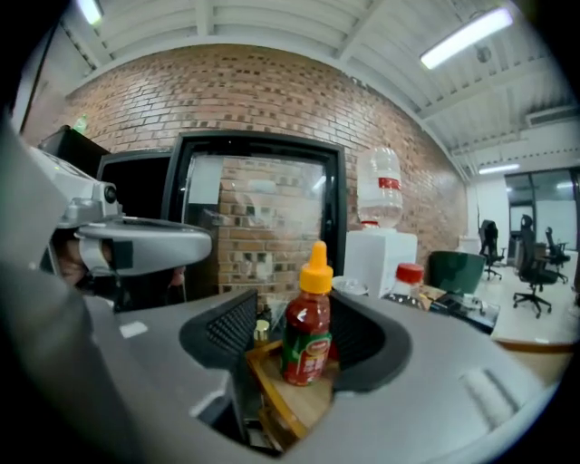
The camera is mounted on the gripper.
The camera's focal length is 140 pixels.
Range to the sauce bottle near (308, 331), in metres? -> 0.105
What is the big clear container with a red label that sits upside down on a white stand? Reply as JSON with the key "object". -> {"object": "water cooler jug"}
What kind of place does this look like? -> An office or workshop
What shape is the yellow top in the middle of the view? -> A pointed, tapering nozzle
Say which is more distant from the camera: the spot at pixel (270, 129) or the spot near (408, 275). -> spot at pixel (270, 129)
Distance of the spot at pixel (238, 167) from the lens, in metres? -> 0.264
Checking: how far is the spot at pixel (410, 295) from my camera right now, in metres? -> 0.105
